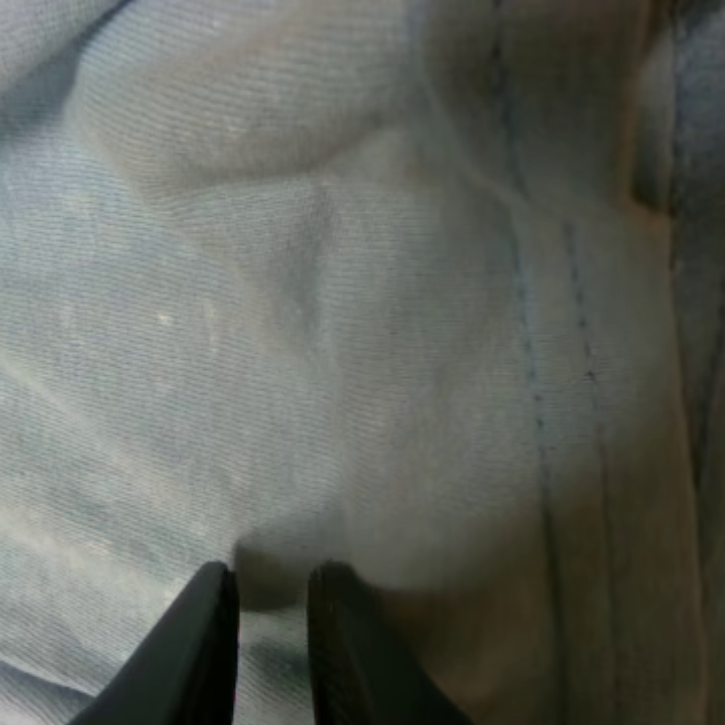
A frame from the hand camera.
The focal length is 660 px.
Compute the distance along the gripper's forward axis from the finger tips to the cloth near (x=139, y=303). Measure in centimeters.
2.1
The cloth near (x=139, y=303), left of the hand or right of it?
left
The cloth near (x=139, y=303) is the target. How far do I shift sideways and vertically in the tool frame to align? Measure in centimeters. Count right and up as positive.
-2.0, 3.8
